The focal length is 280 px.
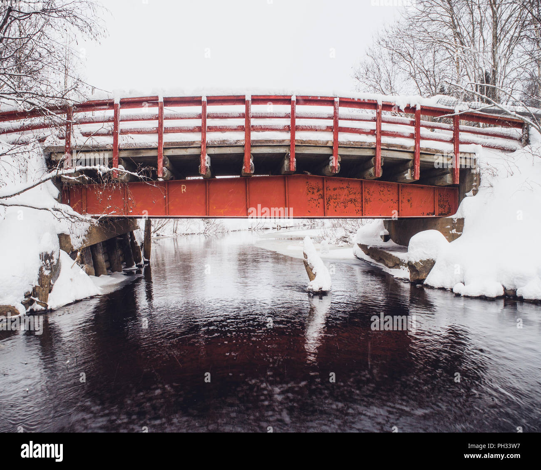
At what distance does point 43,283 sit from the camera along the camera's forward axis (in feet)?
27.5

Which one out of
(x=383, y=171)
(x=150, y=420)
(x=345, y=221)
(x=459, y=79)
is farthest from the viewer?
(x=345, y=221)

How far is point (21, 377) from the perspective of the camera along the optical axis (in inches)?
195

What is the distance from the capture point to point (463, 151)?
10.3 metres

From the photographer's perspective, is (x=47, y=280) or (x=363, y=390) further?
(x=47, y=280)

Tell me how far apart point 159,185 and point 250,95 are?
13.9 ft

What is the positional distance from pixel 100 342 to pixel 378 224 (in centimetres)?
1678

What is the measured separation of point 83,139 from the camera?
28.3 feet

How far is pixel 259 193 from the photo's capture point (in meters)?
9.65

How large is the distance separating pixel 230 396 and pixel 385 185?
9.19 m

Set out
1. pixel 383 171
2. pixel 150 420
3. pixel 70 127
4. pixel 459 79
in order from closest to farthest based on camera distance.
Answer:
pixel 150 420, pixel 70 127, pixel 383 171, pixel 459 79

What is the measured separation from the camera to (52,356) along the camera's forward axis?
5.76 meters

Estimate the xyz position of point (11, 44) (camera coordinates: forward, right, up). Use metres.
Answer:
(6.52, -6.13, 4.49)

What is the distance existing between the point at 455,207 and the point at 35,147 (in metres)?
14.6

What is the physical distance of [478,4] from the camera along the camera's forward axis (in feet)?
51.2

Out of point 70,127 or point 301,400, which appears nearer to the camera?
point 301,400

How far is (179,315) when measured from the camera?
836cm

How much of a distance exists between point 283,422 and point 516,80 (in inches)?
826

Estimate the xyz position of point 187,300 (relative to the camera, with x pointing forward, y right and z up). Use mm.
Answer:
(9953, -2992, -2347)

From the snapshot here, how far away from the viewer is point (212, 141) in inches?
332

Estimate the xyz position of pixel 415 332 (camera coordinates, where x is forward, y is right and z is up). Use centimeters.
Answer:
(684, 359, -241)

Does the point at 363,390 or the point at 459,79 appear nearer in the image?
the point at 363,390
